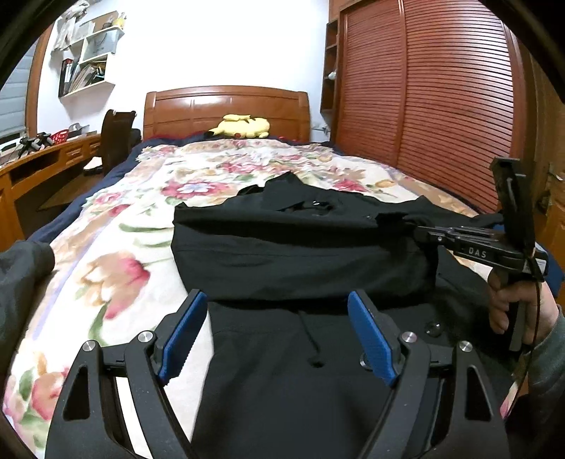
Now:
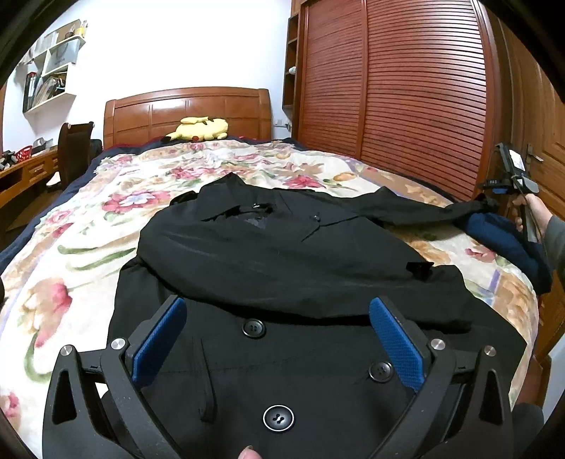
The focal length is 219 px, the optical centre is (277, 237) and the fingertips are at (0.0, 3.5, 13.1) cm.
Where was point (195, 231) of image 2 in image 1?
[262, 221]
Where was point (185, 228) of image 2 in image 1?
[257, 217]
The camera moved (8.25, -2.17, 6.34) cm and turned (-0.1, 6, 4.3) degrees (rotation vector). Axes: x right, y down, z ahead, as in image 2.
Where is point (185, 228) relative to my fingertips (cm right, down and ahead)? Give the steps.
Match in image 1: (257, 217)
Lens distortion: too large to triangulate
Depth ≈ 33.7 cm
Right of the camera ≈ -15.1 cm
Down from the camera ≈ -1.4 cm
Offset = (right, down, depth) - fingertips = (-15.1, -1.4, 33.7) - (0.0, 3.5, 13.1) = (-15.1, -4.9, 20.6) cm
Would closing now pinch that exact spot? no
